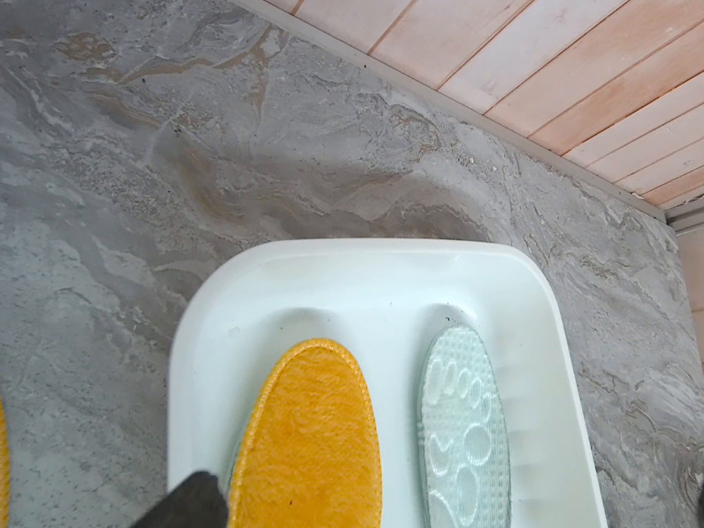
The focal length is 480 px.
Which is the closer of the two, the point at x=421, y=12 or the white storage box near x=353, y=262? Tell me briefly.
Pretty sure it's the white storage box near x=353, y=262.
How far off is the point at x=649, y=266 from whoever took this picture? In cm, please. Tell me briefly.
Somewhere near 54.0 cm.
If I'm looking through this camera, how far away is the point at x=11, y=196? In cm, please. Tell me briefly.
About 25.3 cm from the camera.
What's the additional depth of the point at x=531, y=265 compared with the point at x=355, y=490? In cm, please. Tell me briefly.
Something like 4.2 cm.
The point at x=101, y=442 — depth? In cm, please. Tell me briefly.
About 25.0 cm.
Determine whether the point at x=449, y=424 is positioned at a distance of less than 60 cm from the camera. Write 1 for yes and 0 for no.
1
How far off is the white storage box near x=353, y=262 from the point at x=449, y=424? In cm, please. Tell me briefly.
Best guess: 13.8 cm.
